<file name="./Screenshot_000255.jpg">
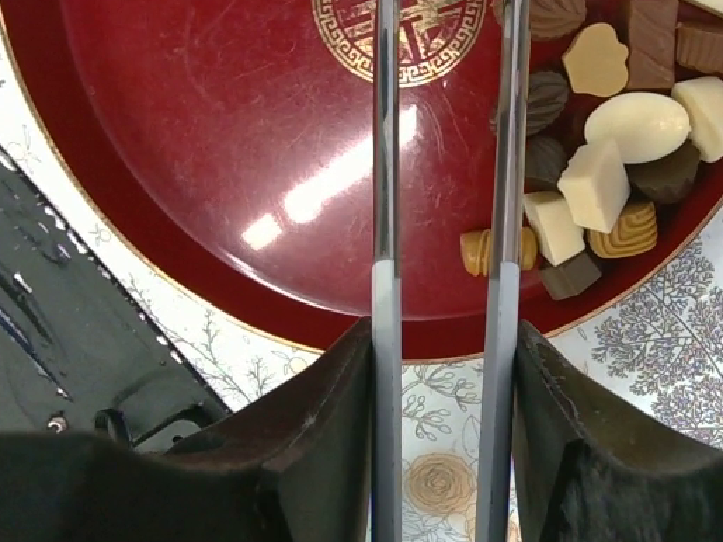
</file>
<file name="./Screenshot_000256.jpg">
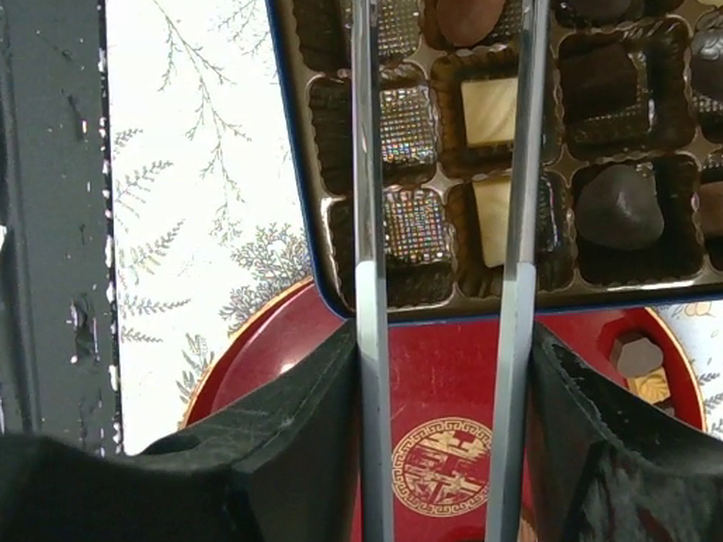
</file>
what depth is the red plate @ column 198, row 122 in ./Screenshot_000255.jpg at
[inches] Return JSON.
{"answer_in": 10.7}
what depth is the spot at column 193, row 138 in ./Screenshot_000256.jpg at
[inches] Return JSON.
{"answer_in": 12.0}
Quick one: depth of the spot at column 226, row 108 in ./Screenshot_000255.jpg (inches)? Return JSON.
{"answer_in": 10.6}
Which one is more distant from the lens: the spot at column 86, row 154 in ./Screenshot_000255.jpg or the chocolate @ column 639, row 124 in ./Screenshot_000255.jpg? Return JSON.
{"answer": "spot at column 86, row 154 in ./Screenshot_000255.jpg"}
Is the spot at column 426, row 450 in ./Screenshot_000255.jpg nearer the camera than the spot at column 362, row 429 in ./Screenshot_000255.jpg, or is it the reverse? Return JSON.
{"answer": "spot at column 362, row 429 in ./Screenshot_000255.jpg"}
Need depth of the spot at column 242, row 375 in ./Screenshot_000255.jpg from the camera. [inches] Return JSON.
{"answer_in": 12.4}
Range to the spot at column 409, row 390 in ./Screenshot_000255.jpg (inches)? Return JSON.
{"answer_in": 11.8}
